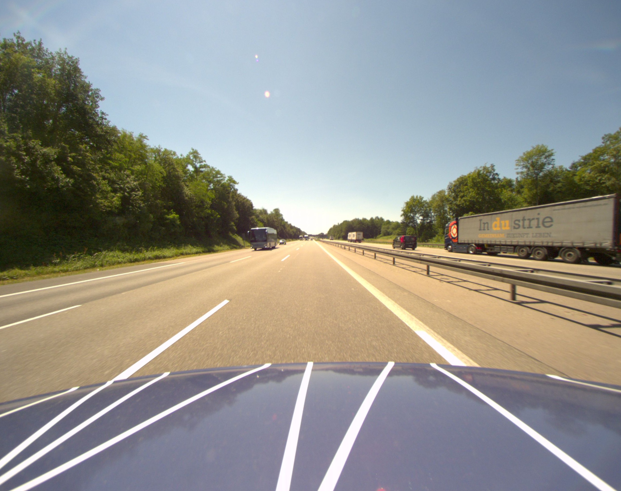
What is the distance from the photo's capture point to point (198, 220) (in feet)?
118

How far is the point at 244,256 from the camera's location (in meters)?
23.7

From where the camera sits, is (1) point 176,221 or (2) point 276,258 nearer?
(2) point 276,258

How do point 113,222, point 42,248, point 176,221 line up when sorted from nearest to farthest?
point 42,248 < point 113,222 < point 176,221

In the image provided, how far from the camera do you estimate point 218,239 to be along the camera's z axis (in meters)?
44.9

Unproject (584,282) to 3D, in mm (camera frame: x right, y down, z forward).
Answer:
(9845, 1336, 8631)

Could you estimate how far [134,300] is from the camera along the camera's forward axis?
7.10 m

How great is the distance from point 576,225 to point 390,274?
13.8 metres

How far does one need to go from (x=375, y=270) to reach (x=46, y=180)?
21545mm

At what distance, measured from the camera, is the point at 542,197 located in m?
45.9

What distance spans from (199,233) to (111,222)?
17.4 metres

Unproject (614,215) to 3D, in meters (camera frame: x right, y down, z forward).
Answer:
(16.44, -1.63, 12.96)

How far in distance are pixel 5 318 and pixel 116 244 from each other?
18.1 m

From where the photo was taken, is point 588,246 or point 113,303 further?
point 588,246

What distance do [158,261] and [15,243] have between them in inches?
331

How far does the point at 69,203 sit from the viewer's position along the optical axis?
18519mm

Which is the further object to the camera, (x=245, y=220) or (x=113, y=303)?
(x=245, y=220)

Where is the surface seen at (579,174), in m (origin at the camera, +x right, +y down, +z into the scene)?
(46.39, -12.28, 41.30)

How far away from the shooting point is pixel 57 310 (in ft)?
20.5

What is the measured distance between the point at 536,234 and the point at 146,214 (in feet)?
116

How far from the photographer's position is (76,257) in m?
16.4

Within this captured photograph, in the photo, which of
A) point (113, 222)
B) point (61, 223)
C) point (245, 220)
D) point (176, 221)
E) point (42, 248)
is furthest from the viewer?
point (245, 220)

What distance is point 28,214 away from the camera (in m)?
15.6
